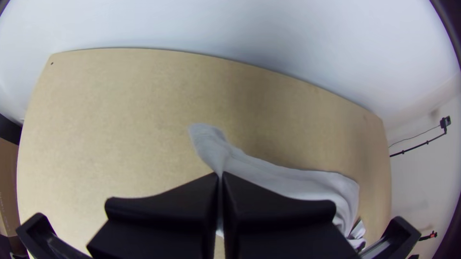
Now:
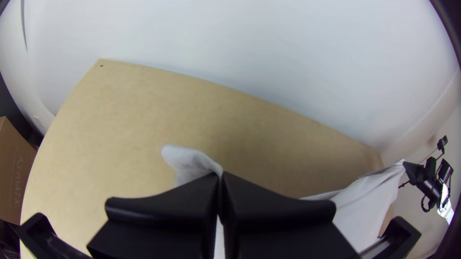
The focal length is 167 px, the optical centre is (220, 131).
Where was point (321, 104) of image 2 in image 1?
[320, 66]
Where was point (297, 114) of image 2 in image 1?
[289, 78]
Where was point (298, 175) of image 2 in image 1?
[288, 162]
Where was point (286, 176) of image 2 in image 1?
[271, 166]
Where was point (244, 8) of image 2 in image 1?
out of view
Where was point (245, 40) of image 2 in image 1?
out of view
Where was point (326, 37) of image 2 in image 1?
out of view
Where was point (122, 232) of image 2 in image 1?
on the gripper
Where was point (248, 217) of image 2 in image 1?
on the gripper
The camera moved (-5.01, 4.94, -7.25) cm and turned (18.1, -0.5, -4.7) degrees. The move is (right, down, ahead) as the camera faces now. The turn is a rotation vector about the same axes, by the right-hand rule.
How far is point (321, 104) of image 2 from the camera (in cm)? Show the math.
Same point in image 1: (320, 66)
Lens distortion: too large to triangulate
Depth by eye ~ 40.8 cm
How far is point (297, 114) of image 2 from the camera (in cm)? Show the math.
Same point in image 1: (289, 78)
Lens distortion: too large to triangulate
Depth by eye ~ 40.6 cm
